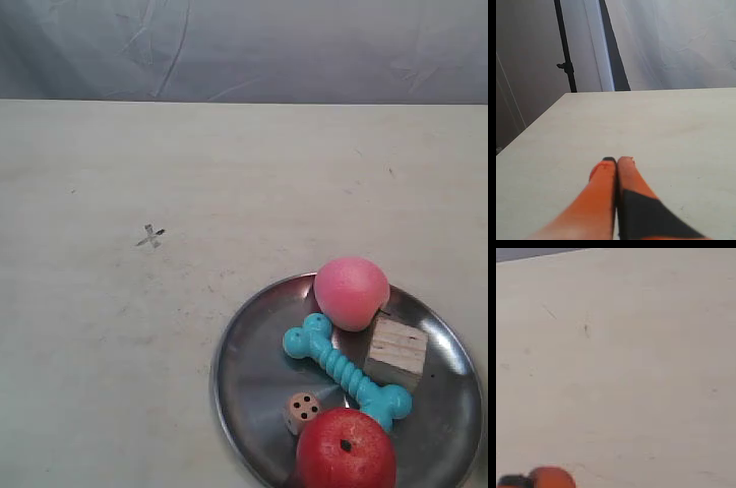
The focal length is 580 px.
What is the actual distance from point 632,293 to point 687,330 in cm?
8.9

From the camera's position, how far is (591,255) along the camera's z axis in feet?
2.134

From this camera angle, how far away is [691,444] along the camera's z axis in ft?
1.257

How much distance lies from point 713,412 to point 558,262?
31.2 cm

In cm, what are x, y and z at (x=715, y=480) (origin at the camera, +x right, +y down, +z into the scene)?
(5.7, 6.6, 35.7)

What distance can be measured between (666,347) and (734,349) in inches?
2.03

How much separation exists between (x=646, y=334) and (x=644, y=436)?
12.7 cm

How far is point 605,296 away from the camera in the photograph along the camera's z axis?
56.8 centimetres

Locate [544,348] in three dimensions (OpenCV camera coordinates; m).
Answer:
(-0.062, -0.017, 0.507)

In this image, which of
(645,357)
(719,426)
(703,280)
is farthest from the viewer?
(703,280)

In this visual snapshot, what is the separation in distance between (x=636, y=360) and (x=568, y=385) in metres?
0.059

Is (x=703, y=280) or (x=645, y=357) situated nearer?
(x=645, y=357)

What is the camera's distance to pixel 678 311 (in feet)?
1.708

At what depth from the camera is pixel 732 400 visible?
1.355 ft

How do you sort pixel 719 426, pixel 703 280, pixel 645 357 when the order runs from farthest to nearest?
pixel 703 280
pixel 645 357
pixel 719 426

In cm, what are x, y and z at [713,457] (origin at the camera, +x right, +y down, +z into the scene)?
(5.9, 5.5, 37.2)

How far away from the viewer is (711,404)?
0.412 meters

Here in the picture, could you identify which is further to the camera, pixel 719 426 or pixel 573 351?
pixel 573 351

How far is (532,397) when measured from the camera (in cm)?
45.2

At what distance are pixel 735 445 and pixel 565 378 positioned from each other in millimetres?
149

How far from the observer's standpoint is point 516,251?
0.812 meters

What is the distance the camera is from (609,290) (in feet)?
1.888
